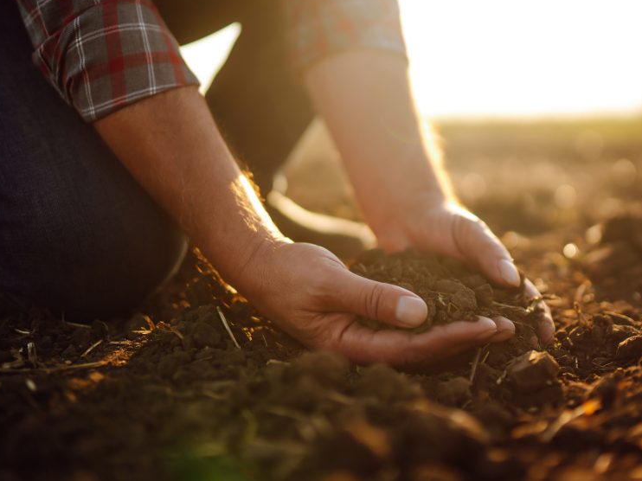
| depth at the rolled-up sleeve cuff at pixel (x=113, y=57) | 49 cm |
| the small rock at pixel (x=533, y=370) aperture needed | 3 cm |
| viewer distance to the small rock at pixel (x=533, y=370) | 43 cm |
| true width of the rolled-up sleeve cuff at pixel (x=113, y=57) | 10 cm |
